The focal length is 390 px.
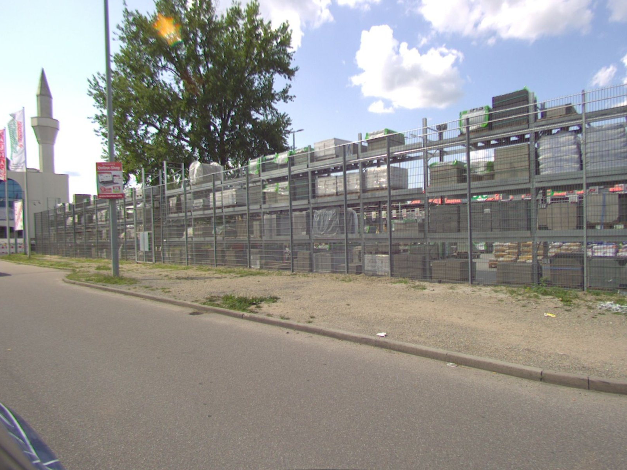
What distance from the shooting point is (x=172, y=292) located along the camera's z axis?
10.5 meters

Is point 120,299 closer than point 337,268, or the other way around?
point 120,299

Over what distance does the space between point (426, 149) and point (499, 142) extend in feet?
6.84

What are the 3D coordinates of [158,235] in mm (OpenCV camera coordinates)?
(-9591, 42, 24621)

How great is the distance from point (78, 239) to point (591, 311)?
3296 centimetres

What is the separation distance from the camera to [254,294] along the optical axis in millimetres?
9573

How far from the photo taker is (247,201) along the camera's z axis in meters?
15.6

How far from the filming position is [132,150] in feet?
99.5

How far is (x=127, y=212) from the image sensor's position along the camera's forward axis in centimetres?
2561

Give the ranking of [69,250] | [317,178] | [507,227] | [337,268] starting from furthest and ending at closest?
[69,250] > [317,178] > [337,268] > [507,227]

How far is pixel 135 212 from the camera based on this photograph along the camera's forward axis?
23243mm

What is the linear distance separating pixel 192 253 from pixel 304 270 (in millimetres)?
7191

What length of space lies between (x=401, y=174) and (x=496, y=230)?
370cm

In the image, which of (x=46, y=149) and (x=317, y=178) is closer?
(x=317, y=178)

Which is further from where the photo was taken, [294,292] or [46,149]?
[46,149]

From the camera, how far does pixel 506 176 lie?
948 cm

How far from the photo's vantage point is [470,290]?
8294 mm

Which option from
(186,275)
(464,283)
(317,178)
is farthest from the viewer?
(186,275)

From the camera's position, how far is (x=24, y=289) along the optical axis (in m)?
13.3

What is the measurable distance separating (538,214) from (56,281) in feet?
56.5

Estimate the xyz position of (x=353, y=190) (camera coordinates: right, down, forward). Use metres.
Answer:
(1.32, -1.45, 12.88)

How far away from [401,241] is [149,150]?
83.7 ft

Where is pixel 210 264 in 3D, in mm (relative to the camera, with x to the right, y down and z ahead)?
(-4615, 1302, 17779)
